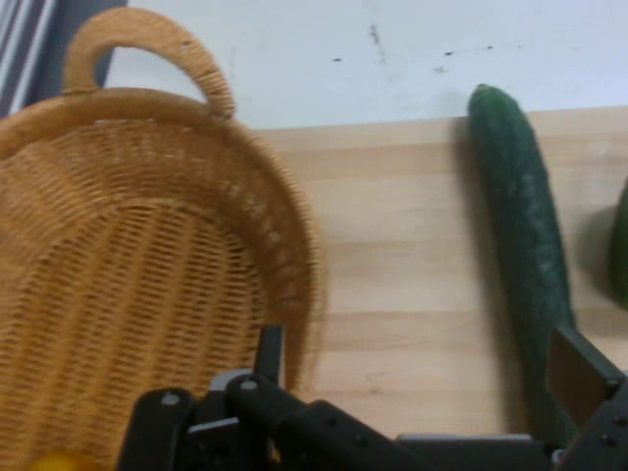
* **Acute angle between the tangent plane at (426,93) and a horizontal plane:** 0°
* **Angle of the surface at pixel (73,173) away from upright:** 36°
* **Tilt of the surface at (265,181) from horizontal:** 67°
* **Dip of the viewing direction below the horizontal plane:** 68°
